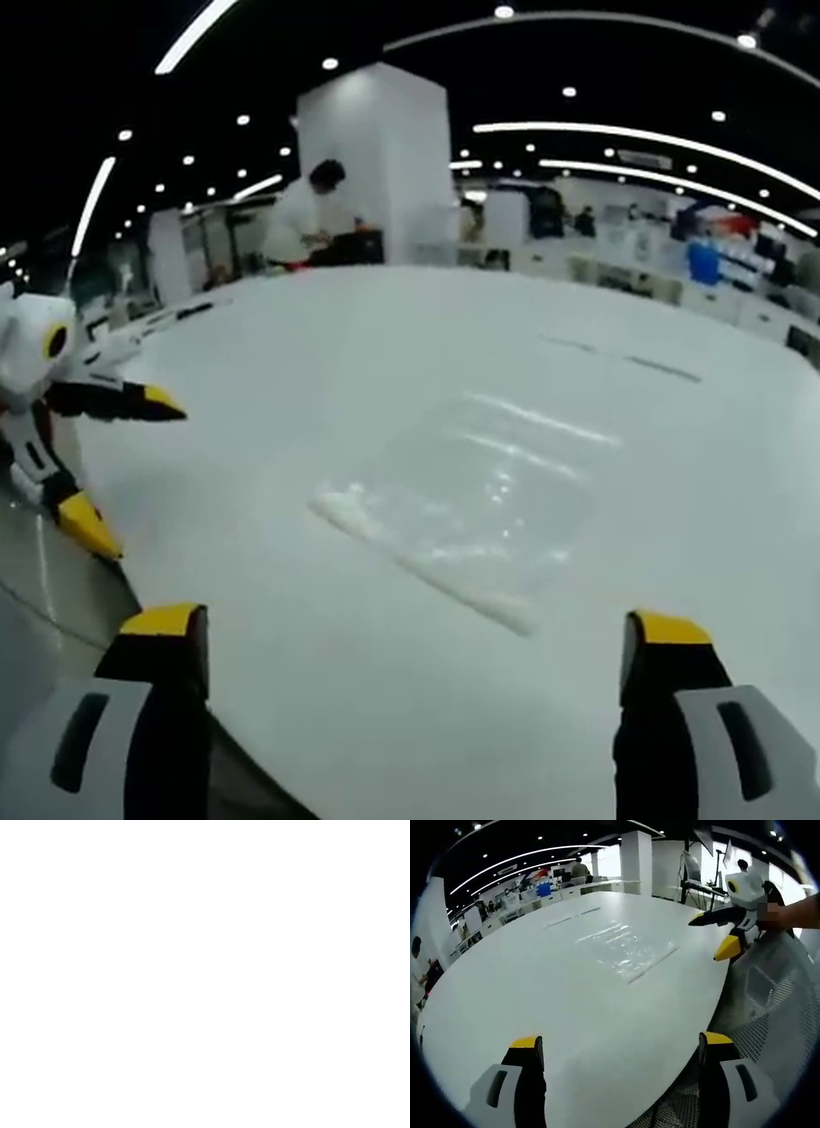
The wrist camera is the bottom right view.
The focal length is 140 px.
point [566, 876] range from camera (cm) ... 308.2
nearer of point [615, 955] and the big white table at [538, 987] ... big white table at [538, 987]
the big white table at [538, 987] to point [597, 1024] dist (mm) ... 142
